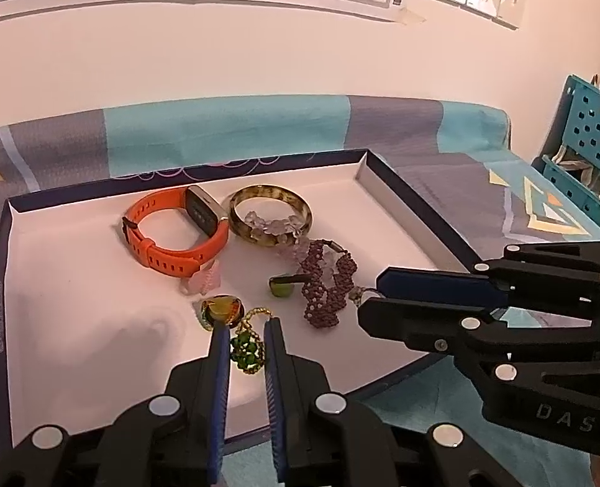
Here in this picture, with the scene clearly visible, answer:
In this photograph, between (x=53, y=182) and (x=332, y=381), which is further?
(x=53, y=182)

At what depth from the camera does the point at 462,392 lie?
0.205 meters

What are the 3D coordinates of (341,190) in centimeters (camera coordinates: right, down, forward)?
(3.7, -4.6, 33.1)

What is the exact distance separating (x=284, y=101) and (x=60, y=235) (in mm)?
245

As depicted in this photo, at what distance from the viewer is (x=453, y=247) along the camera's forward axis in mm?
272

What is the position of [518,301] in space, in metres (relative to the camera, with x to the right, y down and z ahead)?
(0.102, 0.027, 0.154)

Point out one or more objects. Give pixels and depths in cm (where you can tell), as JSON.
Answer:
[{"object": "green bead pendant", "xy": [246, 352], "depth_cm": 12.6}, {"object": "blue chair", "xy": [576, 143]}]

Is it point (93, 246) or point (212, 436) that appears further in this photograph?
point (93, 246)

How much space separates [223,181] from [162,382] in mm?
159

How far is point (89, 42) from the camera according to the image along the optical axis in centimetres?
23.9

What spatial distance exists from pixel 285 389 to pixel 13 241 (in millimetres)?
214

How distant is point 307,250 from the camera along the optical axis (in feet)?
0.814

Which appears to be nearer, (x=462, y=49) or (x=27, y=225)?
(x=27, y=225)

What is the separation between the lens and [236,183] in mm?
284

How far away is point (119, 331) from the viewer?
0.185 meters

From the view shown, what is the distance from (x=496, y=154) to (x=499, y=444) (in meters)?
0.434

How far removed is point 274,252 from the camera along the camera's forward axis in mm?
254

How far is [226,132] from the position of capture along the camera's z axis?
337 mm
